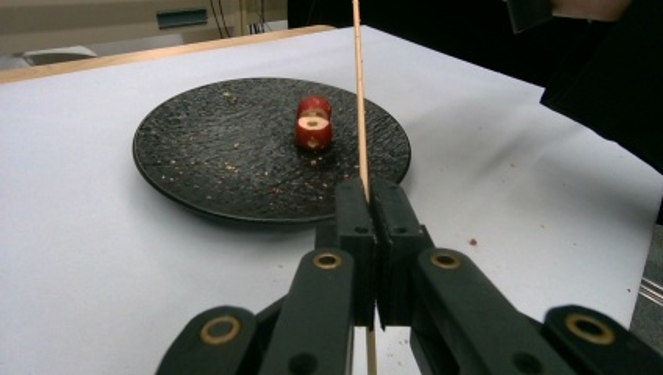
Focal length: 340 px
[INFO] farther item, pixel (394,155) vs pixel (313,75): pixel (313,75)
[INFO] pixel (74,185) observed depth: 0.229 metres
[INFO] spatial distance pixel (196,272) to pixel (74,185): 0.119 metres
[INFO] pixel (196,272) distance from lens: 0.186 metres
[INFO] distance between pixel (619,77) and pixel (313,75): 0.299 metres
[INFO] farther target (pixel (33,102), pixel (282,202)): pixel (33,102)
[INFO] straight-line distance pixel (282,202) to pixel (33,102): 0.267 metres
